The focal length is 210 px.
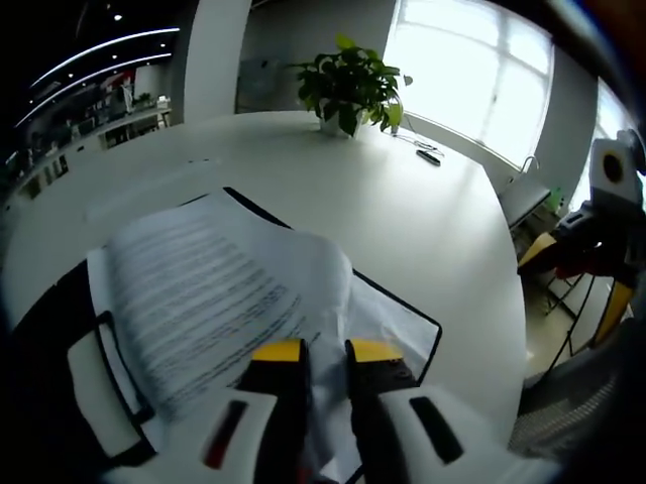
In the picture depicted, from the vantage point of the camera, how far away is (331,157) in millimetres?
454

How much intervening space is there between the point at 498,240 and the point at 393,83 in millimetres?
575

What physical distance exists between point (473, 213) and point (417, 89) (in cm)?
204.5

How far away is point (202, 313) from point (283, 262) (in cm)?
8.2

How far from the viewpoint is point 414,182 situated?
1.445ft

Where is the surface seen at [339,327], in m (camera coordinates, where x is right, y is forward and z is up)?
(0.009, 0.135, -0.057)

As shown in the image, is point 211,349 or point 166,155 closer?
point 211,349

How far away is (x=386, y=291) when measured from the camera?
7.39 inches

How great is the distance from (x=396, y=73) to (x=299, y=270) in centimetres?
67.6

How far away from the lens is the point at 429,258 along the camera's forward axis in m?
0.238

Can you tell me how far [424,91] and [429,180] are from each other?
6.353ft

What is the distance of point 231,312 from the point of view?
0.449ft

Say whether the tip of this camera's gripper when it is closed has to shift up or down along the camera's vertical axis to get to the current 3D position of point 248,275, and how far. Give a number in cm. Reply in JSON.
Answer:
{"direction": "up", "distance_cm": 3.1}

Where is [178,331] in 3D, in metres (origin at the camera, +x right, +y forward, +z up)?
(-0.102, 0.112, -0.062)

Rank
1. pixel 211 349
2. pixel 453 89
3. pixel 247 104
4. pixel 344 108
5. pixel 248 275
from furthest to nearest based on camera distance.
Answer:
1. pixel 247 104
2. pixel 453 89
3. pixel 344 108
4. pixel 248 275
5. pixel 211 349

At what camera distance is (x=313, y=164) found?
1.311ft

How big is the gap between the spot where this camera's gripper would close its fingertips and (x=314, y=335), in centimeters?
1.8

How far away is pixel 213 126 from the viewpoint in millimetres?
611

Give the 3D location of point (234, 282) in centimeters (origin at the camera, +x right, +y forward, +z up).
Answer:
(-7.3, 15.7, -3.3)

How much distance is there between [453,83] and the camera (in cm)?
137.5

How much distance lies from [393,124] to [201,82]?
95.79 inches

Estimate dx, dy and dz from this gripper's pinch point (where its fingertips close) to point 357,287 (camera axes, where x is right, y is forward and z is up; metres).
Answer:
(0.023, 0.057, 0.021)

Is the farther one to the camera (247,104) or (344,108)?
(247,104)

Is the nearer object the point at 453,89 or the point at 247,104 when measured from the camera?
the point at 453,89

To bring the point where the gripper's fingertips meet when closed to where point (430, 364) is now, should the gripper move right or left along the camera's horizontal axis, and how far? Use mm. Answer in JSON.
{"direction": "right", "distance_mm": 81}

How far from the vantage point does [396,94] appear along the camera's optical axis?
21.54 inches

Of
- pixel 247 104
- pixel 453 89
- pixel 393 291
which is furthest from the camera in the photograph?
pixel 247 104
